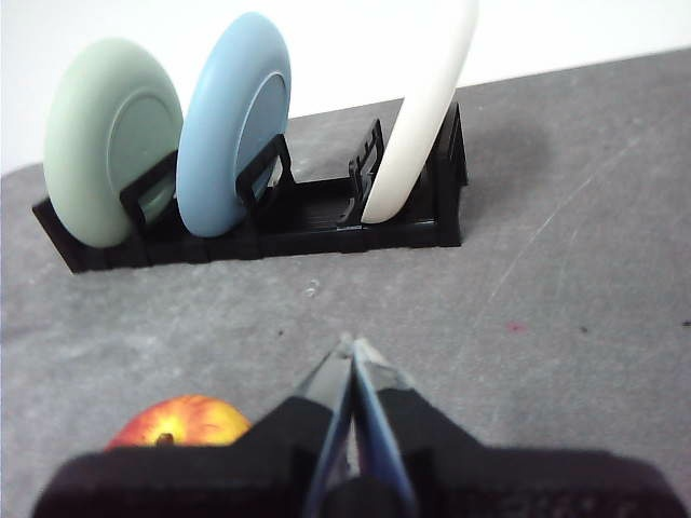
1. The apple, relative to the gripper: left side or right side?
left
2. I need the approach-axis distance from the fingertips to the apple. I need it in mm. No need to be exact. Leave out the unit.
57
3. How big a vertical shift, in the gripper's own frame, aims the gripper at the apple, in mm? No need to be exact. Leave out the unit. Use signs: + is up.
-73
